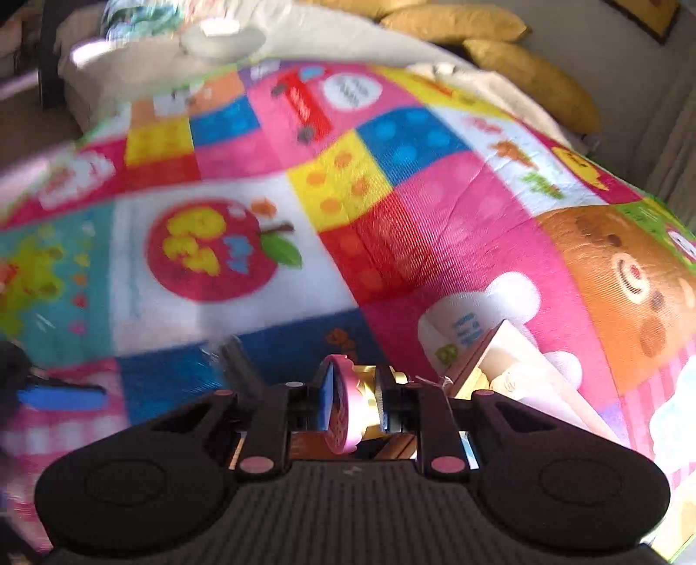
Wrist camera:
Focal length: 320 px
The spot at pixel column 127, row 216 is how far from the camera (mm)? Number only.
247
Which one is more distant from the lens: the spot at pixel column 228, row 281 or the spot at pixel column 362, row 303?
spot at pixel column 362, row 303
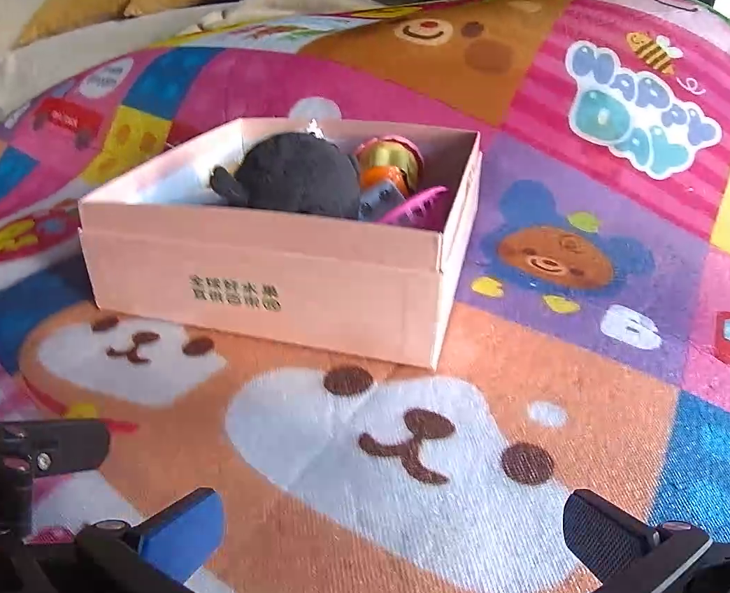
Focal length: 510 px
The spot at pixel column 190, row 518 is how far from the camera (mm)? Number only.
103
Which one is more distant from the lens: the spot at pixel column 610, row 508 or the spot at pixel column 390, row 562?
spot at pixel column 390, row 562
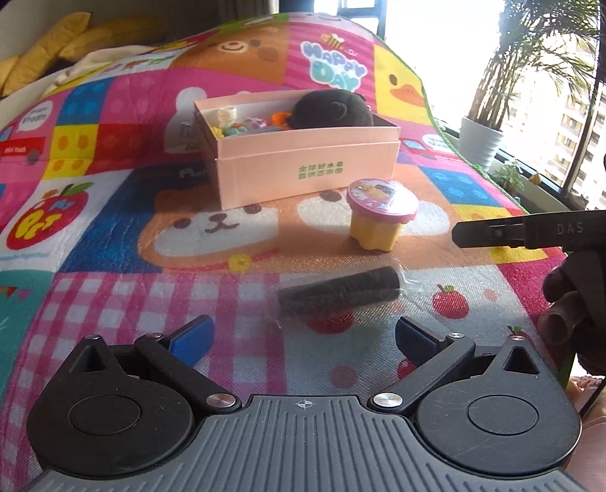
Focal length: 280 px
The spot at pixel column 206, row 104 is how far from the camera (mm)? Number only.
338
Which one is more distant from the lens: the spot at pixel column 484, row 361 or the spot at pixel column 368, row 296?
spot at pixel column 368, row 296
